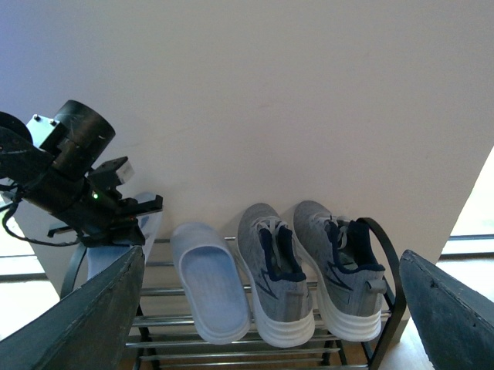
(1) how far to strafe and how far to raise or lower to aim at the grey knit white-soled sneaker near (350,283)
In mm, please.
Solution: 123 millimeters to the right / 229 millimeters down
(2) Where along the depth axis is the grey knit white-soled sneaker near (350,283), counting from the camera, in mm?
Solution: 389 millimeters
